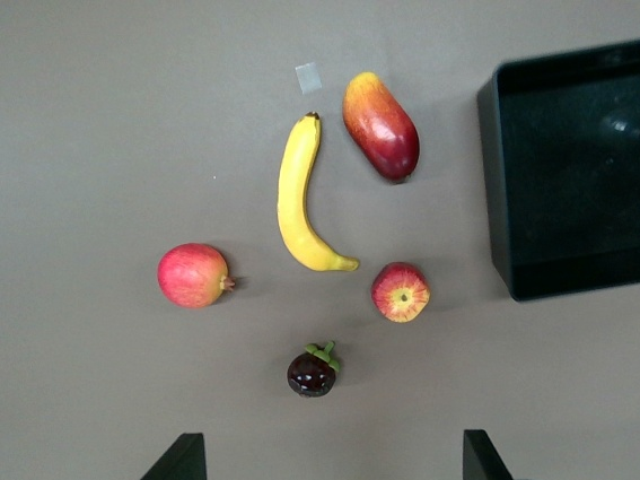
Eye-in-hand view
**Question:** sideways offset the pomegranate at (194, 277) vs gripper
(in cm) No need to be exact. Digits only. Use signs: + is right.
**Answer:** -18

**Question:** Horizontal and vertical move so the jaws point at the oblong red-yellow fruit at (379, 124) (cm)? No need to be exact. Digits only. Use signs: + is right and down.
**Answer:** [+3, -20]

**Question:** Does the apple at (400, 288) appear on the left or right relative to the tool tip?
**Answer:** right

**Question:** How far away from the fingertips is the banana (cm)? No need to be exact. Digits only.
**Answer:** 38

